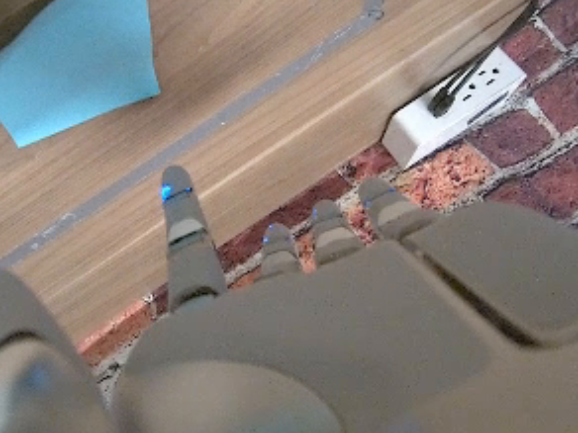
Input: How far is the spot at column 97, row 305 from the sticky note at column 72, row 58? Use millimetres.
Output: about 340 millimetres
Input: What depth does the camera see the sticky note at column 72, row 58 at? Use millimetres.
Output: about 176 millimetres
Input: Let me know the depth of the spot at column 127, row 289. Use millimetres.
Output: about 477 millimetres
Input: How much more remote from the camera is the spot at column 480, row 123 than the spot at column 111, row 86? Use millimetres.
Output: about 428 millimetres
